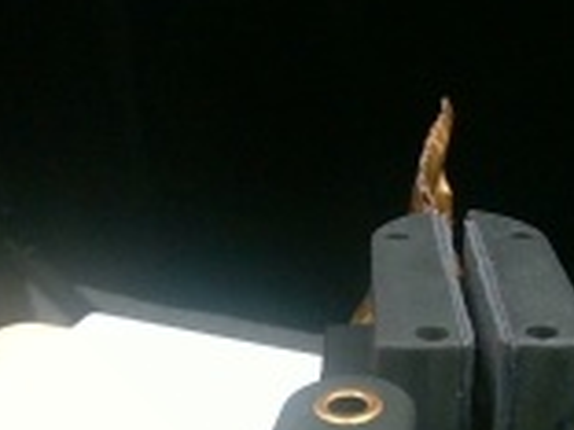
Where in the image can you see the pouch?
(432, 167)

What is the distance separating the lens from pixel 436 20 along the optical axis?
1.04 meters

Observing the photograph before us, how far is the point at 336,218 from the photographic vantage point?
119.5cm

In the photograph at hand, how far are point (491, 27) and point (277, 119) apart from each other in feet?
1.11

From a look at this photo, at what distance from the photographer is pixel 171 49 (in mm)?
1240

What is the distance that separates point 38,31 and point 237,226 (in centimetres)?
43.2

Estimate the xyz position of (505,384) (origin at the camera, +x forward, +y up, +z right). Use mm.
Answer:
(79, -17, 23)

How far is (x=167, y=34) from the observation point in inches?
48.56

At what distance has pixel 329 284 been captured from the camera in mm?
1237

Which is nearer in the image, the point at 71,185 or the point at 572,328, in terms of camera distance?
the point at 572,328

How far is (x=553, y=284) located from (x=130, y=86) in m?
1.25

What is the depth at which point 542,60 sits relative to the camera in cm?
98.5

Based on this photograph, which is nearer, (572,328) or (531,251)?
(572,328)

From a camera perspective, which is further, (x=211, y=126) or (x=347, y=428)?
(x=211, y=126)

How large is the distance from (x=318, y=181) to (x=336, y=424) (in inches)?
44.17

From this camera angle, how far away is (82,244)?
57.43 inches

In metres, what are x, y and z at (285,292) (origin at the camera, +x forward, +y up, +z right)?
(1.282, -0.124, 0.000)

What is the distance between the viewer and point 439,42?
1.04m
